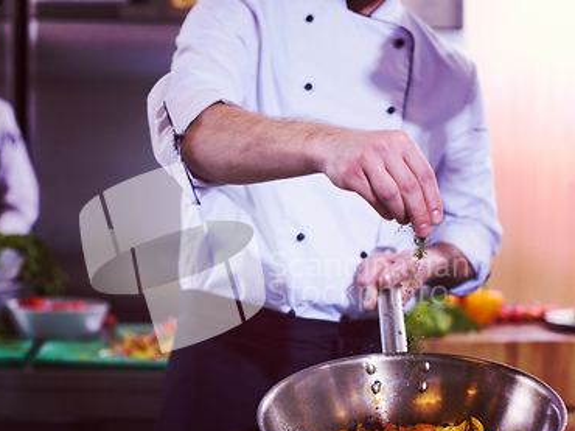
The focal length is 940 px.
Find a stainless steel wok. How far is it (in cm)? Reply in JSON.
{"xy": [411, 406], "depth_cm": 108.3}
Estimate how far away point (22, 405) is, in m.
1.689
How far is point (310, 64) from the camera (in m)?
1.288
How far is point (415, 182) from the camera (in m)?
0.920
